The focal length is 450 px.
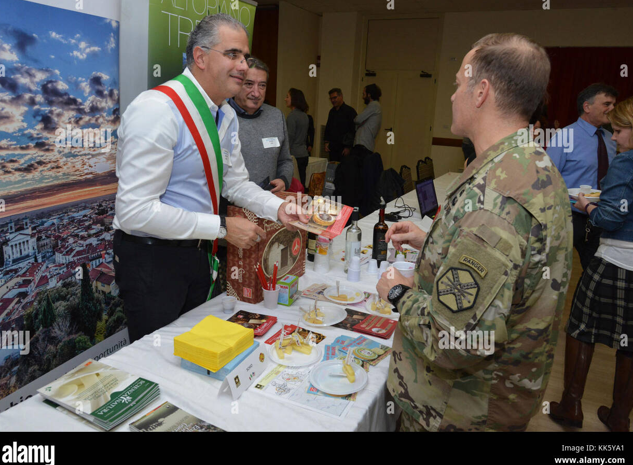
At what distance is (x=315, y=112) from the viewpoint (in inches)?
397

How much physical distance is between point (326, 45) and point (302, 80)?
2.95ft

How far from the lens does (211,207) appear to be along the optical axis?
1.83 m

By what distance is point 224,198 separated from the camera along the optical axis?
2421mm

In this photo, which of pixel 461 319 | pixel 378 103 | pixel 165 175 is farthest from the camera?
pixel 378 103

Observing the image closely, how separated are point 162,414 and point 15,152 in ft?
4.71

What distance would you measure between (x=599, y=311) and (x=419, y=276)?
171 centimetres

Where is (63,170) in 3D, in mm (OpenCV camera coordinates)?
(-1225, -301, 2142)

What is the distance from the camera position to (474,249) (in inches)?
37.4

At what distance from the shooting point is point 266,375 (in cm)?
135

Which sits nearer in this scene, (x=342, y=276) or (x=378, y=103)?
(x=342, y=276)

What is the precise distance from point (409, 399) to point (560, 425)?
1796 millimetres

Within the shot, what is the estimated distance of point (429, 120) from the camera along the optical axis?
944 cm

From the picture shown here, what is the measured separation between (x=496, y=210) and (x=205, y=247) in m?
1.22

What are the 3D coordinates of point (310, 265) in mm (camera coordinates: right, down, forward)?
(-33, 170, 2278)

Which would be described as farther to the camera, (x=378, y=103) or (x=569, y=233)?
(x=378, y=103)

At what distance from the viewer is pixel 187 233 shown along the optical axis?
1603mm

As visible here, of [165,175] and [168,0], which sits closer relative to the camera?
[165,175]

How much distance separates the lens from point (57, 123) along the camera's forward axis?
2.07 metres

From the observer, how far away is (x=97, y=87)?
88.2 inches

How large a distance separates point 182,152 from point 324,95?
8.58 metres

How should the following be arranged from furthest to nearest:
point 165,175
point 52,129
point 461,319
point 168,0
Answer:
point 168,0 → point 52,129 → point 165,175 → point 461,319

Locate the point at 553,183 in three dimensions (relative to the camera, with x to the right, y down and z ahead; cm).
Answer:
(54, -11, 101)
